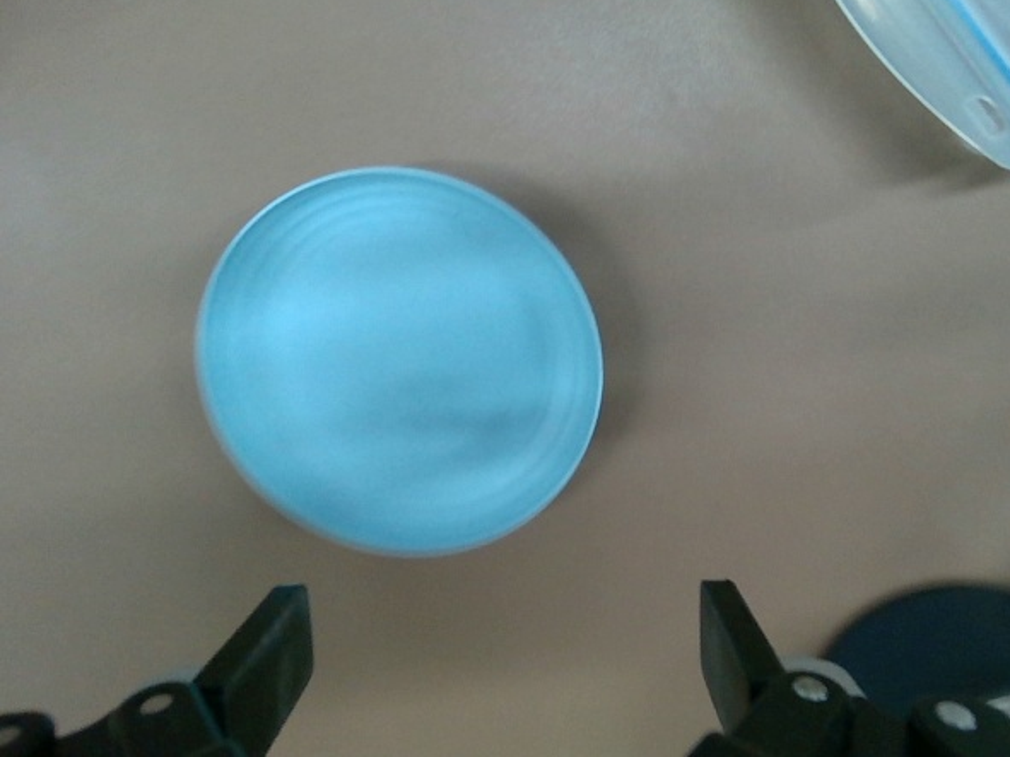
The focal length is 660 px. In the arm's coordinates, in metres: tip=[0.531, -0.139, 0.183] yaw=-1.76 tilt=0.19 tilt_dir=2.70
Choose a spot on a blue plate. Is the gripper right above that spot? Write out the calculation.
Blue plate: at (400, 364)
Spot straight below the gripper: (542, 363)
Error right in the picture: about -0.073 m
Error up in the picture: about -0.002 m
Picture right, in the arm's axes = (cos(yaw), sin(yaw)) = (cos(-1.76), sin(-1.76)) = (-0.188, -0.982)
Picture up, in the arm's axes = (-sin(yaw), cos(yaw)) = (0.982, -0.188)
Move = error right * picture right + error up * picture up = -0.073 * (-0.188, -0.982) + (-0.002) * (0.982, -0.188) = (0.012, 0.072) m
New position = tip + move = (0.531, -0.139) + (0.012, 0.072) = (0.543, -0.067) m
Distance to move = sqrt(0.012^2 + 0.072^2) = 0.073 m
Lined up (within 0.02 m)? 0.073 >= 0.02, so no
